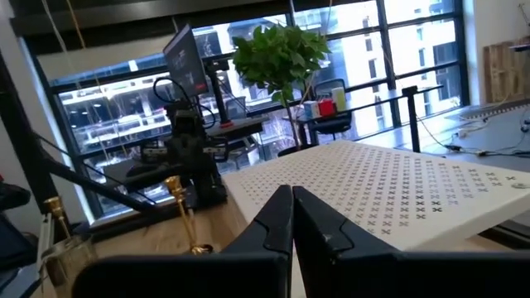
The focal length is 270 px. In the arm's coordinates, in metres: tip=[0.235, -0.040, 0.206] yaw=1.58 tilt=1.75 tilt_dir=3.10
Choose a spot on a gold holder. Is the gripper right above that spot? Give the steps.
Gold holder: pixel (174, 179)
Where the gripper would land: below the picture
Offset right in the picture ≈ -0.200 m
Offset up in the picture ≈ 0.359 m
Picture right, in the arm's axes = (cos(yaw), sin(yaw)) = (cos(1.58), sin(1.58)) = (-0.009, 1.000)
Picture up, in the arm's axes = (-sin(yaw), cos(yaw)) = (-1.000, -0.009)
Move = offset right * picture right + offset up * picture up = -0.200 * (-0.009, 1.000) + 0.359 * (-1.000, -0.009) = (-0.357, -0.203) m
Goal = tip + move = (0.235, -0.040) + (-0.357, -0.203) = (-0.122, -0.243) m
Length of the move = sqrt((-0.357)^2 + (-0.203)^2) = 0.411 m
Lined up (within 0.02 m)? 0.411 >= 0.02, so no
